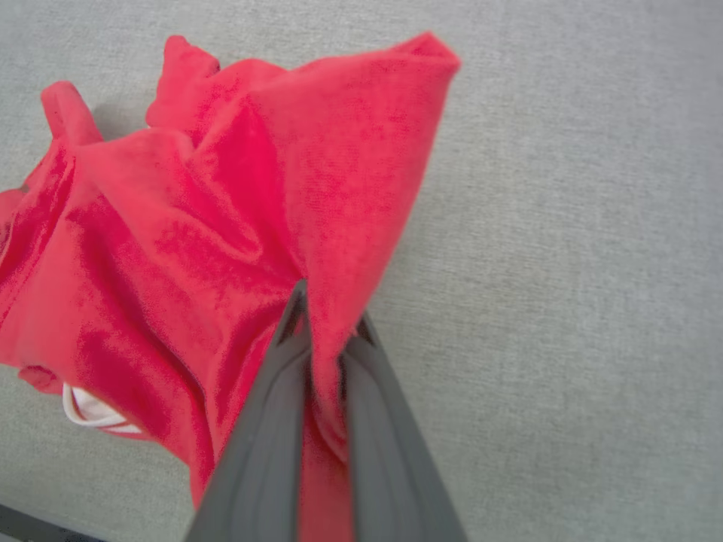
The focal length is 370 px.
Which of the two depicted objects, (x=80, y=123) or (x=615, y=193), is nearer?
(x=80, y=123)

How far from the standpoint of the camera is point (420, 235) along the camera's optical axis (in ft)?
0.626

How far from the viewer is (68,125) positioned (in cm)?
16.6

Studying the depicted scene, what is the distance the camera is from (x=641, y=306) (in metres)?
0.191

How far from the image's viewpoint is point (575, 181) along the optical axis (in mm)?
202

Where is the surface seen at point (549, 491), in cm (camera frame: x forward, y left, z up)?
(17.5, -8.6, -10.1)

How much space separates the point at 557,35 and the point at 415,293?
0.181 metres

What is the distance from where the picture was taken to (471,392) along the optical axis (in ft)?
0.590

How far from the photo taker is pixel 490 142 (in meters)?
0.204

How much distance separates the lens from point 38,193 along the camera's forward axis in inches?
6.21

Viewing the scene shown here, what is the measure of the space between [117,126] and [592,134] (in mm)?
268

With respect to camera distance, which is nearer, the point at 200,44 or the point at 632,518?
the point at 632,518

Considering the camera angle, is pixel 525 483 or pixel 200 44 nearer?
pixel 525 483

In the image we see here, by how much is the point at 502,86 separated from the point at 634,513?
0.223 metres

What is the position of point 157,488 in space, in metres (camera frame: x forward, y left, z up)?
(0.171, 0.101, -0.109)

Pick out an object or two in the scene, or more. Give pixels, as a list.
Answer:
- garment (181, 226)

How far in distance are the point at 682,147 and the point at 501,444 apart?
0.615 ft

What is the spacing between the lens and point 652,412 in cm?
18.2
